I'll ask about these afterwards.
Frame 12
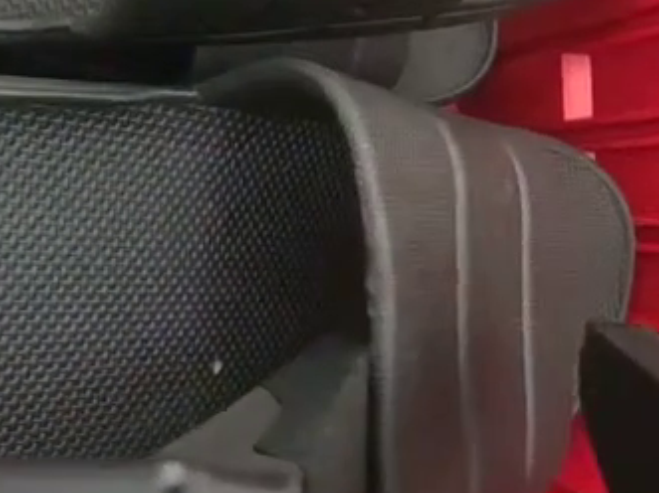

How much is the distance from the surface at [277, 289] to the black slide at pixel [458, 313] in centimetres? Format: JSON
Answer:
{"answer_cm": 4}
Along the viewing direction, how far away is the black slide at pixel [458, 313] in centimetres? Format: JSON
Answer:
{"answer_cm": 11}
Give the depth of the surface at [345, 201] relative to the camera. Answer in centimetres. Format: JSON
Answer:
{"answer_cm": 12}
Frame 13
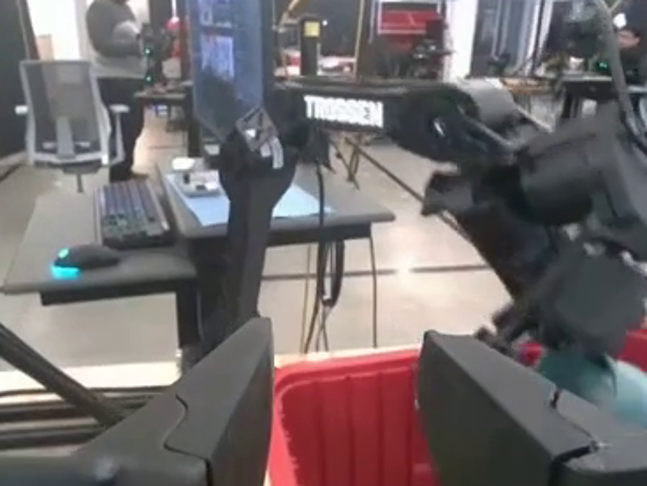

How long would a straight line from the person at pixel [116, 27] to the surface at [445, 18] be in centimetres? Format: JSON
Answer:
{"answer_cm": 334}
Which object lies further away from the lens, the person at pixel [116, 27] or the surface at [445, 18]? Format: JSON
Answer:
{"answer": "surface at [445, 18]"}
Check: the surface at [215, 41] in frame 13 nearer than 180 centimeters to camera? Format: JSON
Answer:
{"answer": true}
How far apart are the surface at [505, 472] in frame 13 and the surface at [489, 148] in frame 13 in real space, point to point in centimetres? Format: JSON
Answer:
{"answer_cm": 35}
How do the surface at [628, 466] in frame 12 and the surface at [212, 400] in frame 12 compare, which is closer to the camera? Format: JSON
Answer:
{"answer": "surface at [628, 466] in frame 12"}
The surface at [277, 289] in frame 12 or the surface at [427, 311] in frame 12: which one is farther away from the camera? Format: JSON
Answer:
{"answer": "surface at [277, 289] in frame 12"}
